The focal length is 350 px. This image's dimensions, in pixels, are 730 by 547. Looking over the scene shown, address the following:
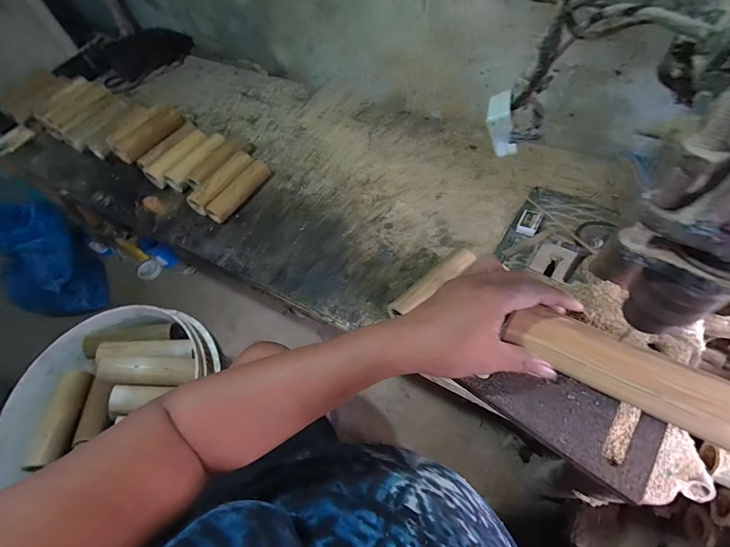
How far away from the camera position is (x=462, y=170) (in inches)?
33.33

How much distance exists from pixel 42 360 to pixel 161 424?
60.6cm

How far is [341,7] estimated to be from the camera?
3.015 ft

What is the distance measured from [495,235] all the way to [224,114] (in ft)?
2.829

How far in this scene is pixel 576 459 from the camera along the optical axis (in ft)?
0.884

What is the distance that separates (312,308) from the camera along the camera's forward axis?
656mm

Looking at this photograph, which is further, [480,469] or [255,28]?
[255,28]

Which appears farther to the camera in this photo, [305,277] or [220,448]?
[305,277]

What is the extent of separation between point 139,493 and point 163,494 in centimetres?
1.6

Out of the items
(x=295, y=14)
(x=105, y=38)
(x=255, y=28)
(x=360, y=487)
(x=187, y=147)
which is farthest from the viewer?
(x=105, y=38)

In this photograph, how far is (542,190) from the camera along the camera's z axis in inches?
30.58

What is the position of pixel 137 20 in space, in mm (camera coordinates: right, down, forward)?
(-845, -939, 1281)

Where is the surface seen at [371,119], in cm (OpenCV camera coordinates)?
(1.9, -44.2, 98.8)

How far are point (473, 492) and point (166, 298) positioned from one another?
1373 millimetres

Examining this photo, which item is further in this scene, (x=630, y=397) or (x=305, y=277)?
(x=305, y=277)

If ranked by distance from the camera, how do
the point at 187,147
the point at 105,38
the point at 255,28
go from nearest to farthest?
the point at 187,147, the point at 255,28, the point at 105,38

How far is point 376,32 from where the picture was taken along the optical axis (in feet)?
2.988

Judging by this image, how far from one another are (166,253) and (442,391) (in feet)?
3.927

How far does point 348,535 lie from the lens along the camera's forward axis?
11.41 inches

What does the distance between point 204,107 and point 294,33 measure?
35.1 cm

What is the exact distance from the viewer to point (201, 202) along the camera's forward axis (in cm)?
78.9

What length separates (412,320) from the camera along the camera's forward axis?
0.292 meters

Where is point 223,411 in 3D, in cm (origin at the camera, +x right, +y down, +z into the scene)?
(-12.5, 12.1, 30.4)
